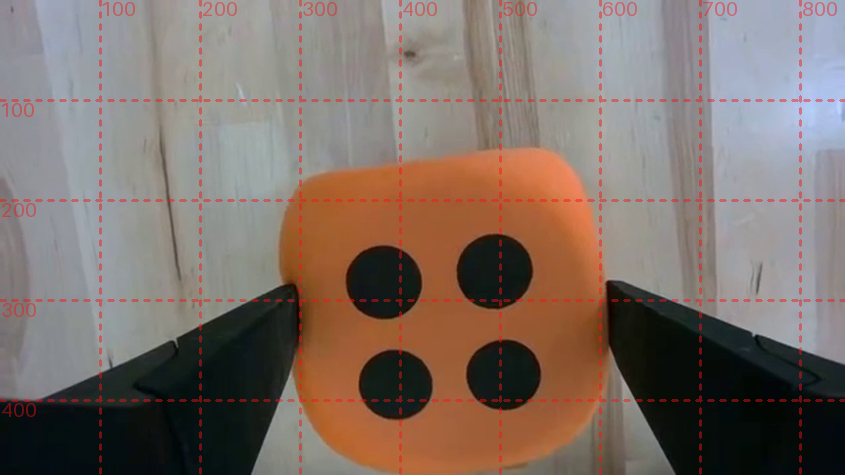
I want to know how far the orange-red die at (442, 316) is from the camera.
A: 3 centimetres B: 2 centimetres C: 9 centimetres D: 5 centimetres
C

